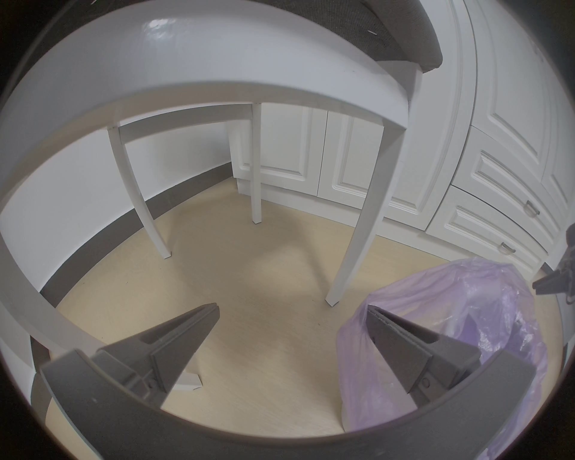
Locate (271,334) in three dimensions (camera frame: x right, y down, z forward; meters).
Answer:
(-0.031, 0.208, 0.274)

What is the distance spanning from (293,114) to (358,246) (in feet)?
1.459

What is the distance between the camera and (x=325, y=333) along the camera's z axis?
0.277 m

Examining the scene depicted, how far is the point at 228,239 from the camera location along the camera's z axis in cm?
48.5

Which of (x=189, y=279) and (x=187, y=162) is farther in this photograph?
(x=187, y=162)

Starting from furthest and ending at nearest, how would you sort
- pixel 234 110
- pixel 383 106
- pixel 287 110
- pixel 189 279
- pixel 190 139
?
pixel 190 139, pixel 287 110, pixel 189 279, pixel 234 110, pixel 383 106

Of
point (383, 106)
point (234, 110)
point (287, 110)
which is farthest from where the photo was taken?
point (287, 110)

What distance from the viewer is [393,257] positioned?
0.446 m

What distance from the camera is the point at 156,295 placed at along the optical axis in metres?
0.309

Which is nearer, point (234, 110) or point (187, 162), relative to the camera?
point (234, 110)

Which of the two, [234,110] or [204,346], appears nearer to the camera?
[204,346]

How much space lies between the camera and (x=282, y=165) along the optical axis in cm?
54.1

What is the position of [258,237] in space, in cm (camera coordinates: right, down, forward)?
(-9.4, 2.3, 50.0)

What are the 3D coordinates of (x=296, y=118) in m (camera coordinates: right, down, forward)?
(0.031, -0.350, 0.419)

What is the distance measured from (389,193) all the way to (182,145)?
810 mm

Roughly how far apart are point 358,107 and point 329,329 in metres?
0.354

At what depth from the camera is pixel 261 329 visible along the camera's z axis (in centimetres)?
28.0

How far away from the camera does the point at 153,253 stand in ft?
1.355

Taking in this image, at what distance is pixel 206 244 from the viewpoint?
46.3 centimetres

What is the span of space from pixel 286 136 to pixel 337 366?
2.059 ft

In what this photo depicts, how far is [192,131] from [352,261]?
2.748 feet

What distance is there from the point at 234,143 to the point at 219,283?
53.9 cm

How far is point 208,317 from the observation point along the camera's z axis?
0.080 meters
